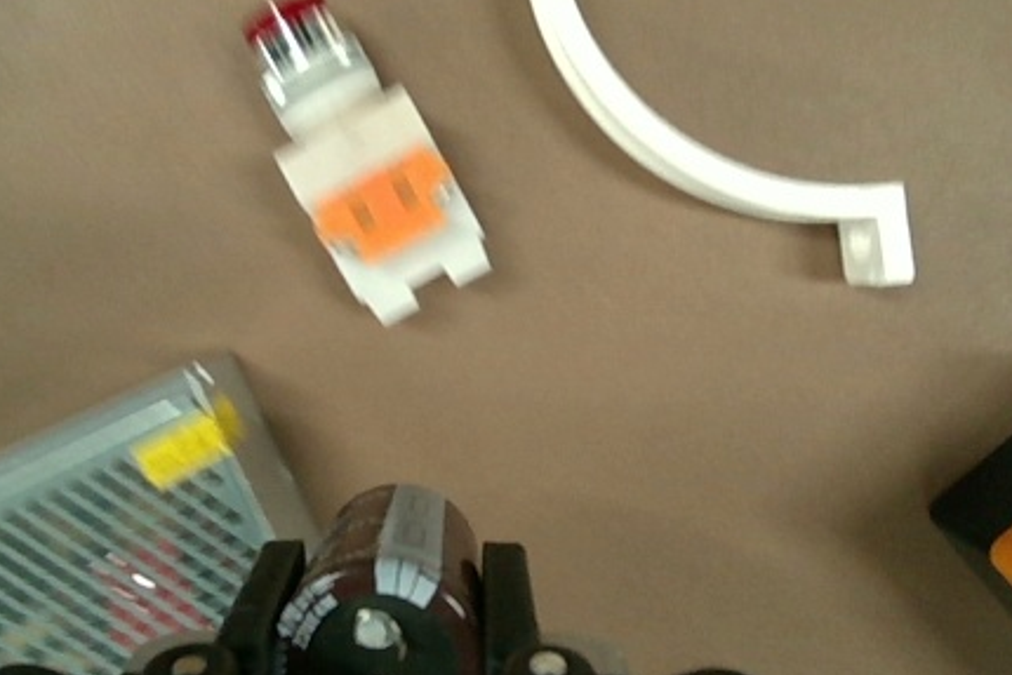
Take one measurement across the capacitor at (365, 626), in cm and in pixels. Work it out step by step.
Actual size ≈ 2.7 cm
Opposite edges: (281, 626), (478, 626)
Size in the image = 478 − 281 = 197 px
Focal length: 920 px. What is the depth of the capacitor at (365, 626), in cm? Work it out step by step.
Distance from the camera = focal length × actual size / size in the image = 920 × 2.7 / 197 = 12.6 cm
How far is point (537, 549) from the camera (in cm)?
25.9
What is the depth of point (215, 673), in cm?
11.7
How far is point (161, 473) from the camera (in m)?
0.216
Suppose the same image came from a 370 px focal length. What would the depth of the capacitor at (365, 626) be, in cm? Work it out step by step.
Distance from the camera = focal length × actual size / size in the image = 370 × 2.7 / 197 = 5.1 cm
